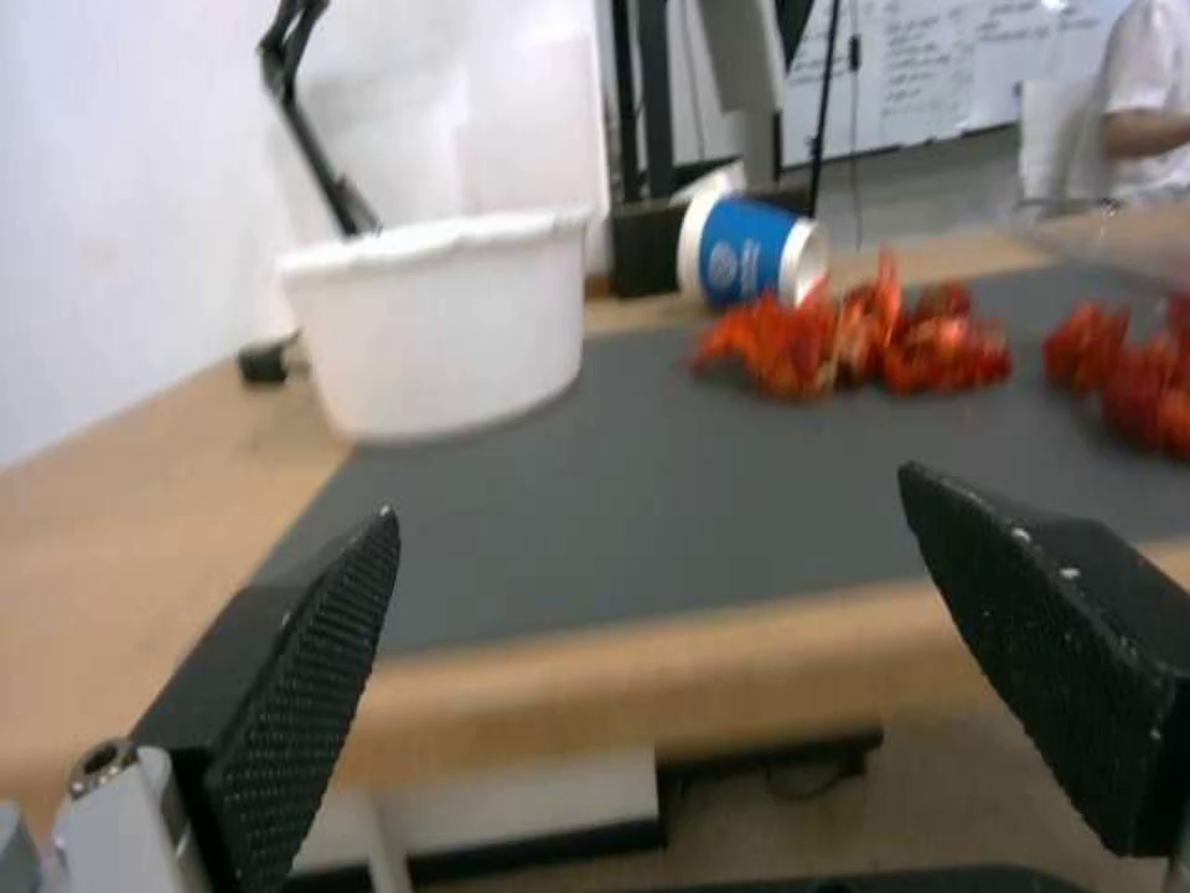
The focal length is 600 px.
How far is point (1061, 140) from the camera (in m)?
1.783
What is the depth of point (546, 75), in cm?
69.8
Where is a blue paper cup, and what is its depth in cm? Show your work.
Pixel: (745, 249)
Edge pixels: (678, 242), (824, 274)
Apparent size = √((824 - 678)² + (274 - 242)²) = 149 px
Physical size ≈ 13.3 cm
Depth = focal length · physical size / apparent size = 600 · 13.3 / 149 = 53.6 cm
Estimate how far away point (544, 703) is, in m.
0.184
